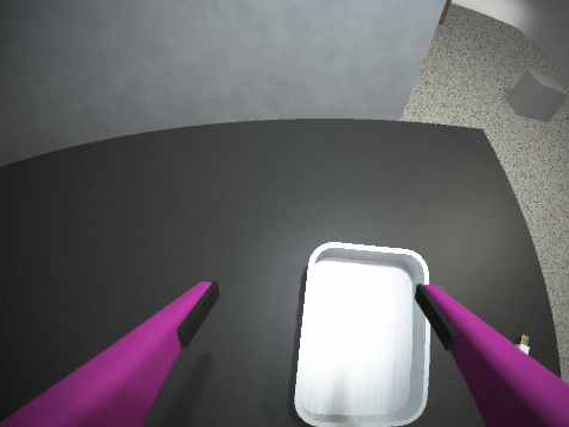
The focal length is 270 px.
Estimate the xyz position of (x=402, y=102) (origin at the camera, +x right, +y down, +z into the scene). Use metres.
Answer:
(0.305, -0.295, 0.630)

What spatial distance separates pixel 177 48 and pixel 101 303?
1.660 ft

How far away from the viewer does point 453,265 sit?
0.243 meters

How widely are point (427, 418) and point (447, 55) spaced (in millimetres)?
2856

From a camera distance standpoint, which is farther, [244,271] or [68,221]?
[68,221]

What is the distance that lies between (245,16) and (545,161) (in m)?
2.272

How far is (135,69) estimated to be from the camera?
0.508m

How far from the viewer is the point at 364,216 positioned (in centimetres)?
27.3

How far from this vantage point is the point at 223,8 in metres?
0.412

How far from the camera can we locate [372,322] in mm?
221

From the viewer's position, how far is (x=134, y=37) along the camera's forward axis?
17.15 inches

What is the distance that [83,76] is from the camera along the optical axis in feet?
1.605

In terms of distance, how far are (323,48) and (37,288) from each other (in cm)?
64.8

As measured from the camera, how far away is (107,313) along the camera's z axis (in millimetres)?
230

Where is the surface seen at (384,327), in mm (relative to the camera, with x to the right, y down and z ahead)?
(88, 103, 217)

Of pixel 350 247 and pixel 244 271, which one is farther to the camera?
pixel 244 271

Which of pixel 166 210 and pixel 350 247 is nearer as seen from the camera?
pixel 350 247
